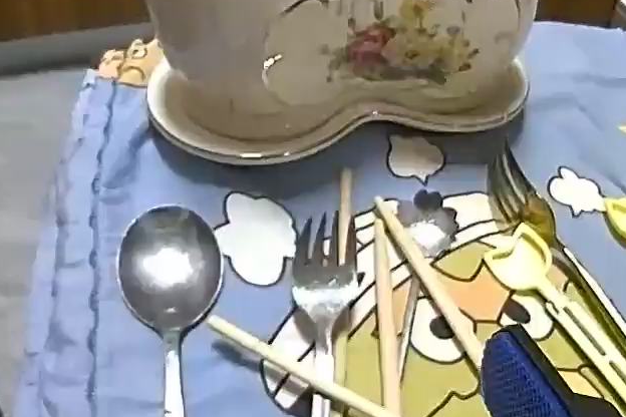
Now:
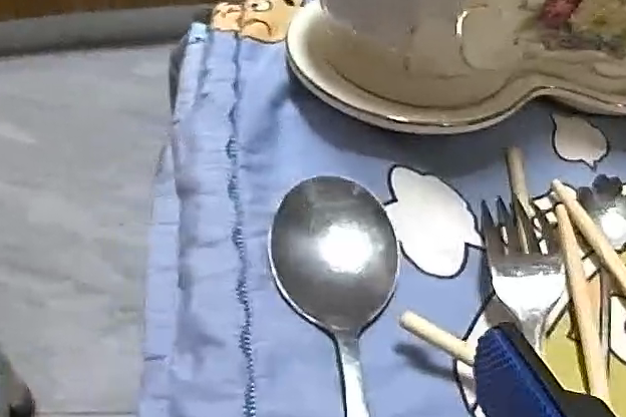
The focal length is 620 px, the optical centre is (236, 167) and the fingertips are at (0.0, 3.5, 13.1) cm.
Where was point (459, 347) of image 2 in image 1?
[259, 346]
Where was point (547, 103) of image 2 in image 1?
[382, 126]
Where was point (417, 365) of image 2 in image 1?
[232, 359]
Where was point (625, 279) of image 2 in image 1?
[432, 283]
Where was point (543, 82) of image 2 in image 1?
[370, 109]
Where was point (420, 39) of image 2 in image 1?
[237, 86]
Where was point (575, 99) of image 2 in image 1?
[405, 121]
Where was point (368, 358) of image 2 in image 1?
[189, 353]
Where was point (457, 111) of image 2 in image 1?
[287, 142]
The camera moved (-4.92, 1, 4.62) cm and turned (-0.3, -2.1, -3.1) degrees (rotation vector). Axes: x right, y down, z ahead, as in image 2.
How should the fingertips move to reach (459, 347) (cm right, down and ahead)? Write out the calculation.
Same point in image 1: (259, 346)
Lens distortion: too large to triangulate
Estimated depth ≈ 15.3 cm
Right of the camera ≈ 6.0 cm
Down from the camera ≈ 4.8 cm
From the fingertips = (right, down, depth) − fingertips = (6.0, 4.8, 15.3) − (0.0, 3.5, 13.1) = (6.0, 1.3, 2.2) cm
Between the fingers? no
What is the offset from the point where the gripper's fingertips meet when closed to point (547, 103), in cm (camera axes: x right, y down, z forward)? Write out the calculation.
Same point in image 1: (382, 126)
Lens distortion: too large to triangulate
Estimated depth ≈ 23.8 cm
Right of the camera ≈ 13.2 cm
Down from the camera ≈ -2.7 cm
From the fingertips = (right, down, depth) − fingertips = (13.2, -2.7, 23.8) − (0.0, 3.5, 13.1) = (13.2, -6.2, 10.7) cm
Between the fingers? no
